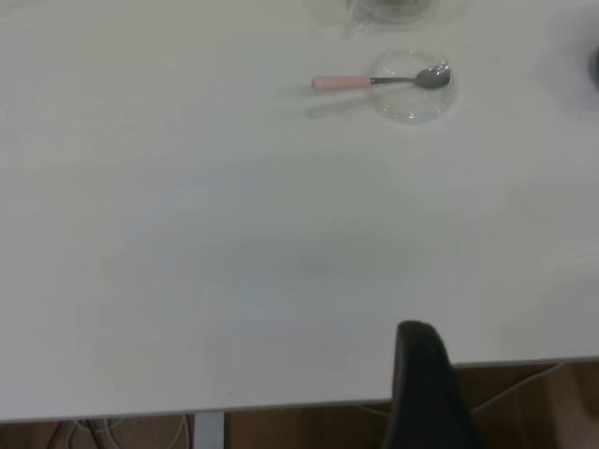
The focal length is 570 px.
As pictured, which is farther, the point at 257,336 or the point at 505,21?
the point at 505,21

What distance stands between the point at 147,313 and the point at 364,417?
0.777 meters

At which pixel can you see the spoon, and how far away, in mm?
(345, 83), 565 mm

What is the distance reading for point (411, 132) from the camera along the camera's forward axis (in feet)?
1.795

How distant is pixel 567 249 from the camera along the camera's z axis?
49.3 centimetres

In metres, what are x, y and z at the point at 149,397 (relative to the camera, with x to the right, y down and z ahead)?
(-0.121, 0.129, 0.447)

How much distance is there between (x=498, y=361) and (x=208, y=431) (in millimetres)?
748

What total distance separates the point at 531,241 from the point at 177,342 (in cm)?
31.0

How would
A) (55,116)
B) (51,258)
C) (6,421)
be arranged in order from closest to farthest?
(6,421) → (51,258) → (55,116)

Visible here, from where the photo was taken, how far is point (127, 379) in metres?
0.453

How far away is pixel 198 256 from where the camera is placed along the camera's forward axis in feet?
1.628

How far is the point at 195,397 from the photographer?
44.7 cm

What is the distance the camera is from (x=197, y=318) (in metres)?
0.473

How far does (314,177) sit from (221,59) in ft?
0.554

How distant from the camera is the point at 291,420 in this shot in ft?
3.772

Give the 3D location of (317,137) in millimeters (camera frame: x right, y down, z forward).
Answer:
(11, -90, 547)

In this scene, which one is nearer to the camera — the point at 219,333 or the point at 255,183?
the point at 219,333

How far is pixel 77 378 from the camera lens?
0.454 metres
